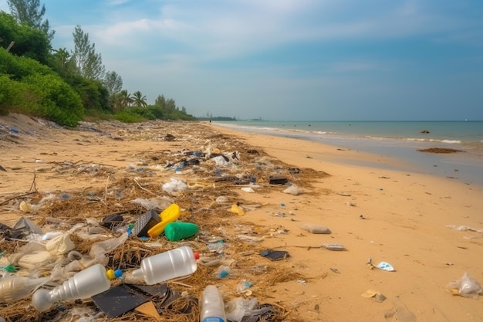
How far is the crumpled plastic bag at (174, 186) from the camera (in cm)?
533.2
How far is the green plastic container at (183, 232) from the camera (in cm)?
328.3
